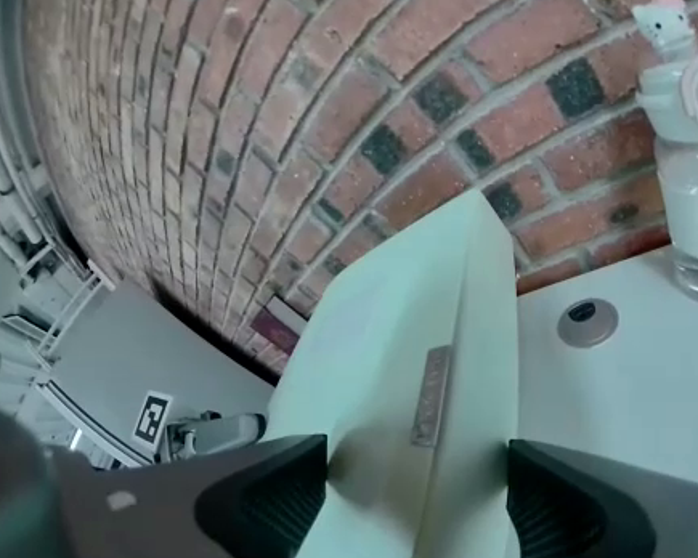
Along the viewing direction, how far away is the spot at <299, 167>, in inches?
Looking through the camera, the spot at <299, 167> is about 12.0 inches away.

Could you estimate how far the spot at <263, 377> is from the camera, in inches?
From the lens, the spot at <263, 377> is about 41.8 inches away.

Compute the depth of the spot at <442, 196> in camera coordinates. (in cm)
In camera coordinates, the spot at <442, 196> has a depth of 24.2 centimetres.

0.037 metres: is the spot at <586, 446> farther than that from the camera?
yep

